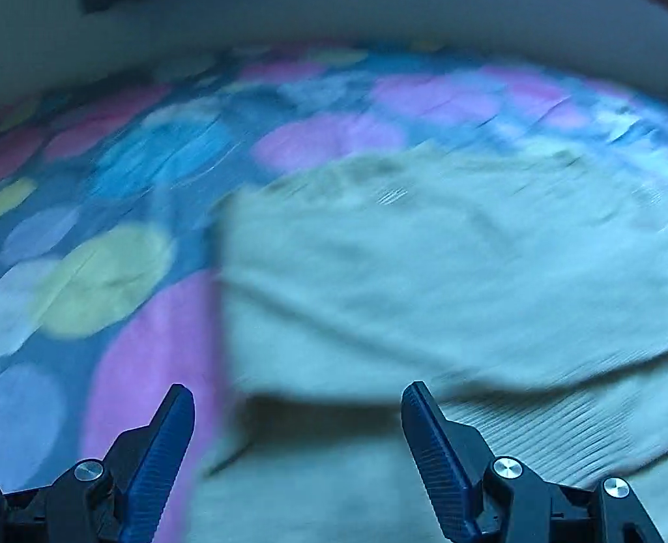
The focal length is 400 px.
Distance of pixel (66,90) from the lens? Answer in a sentence.
The estimated depth of pixel (66,90) from the camera is 0.562 meters.

Where along the depth axis is pixel (410,405), counting from the camera? Answer in a sentence.
The camera sees pixel (410,405) at a depth of 0.106 meters.

For this image, determine the depth of pixel (545,139). Answer in a sentence.
The camera sees pixel (545,139) at a depth of 0.367 meters.

Which is closer: pixel (100,248), pixel (189,336)? Answer in a sentence.
Measured from the camera, the closer of pixel (100,248) and pixel (189,336) is pixel (189,336).

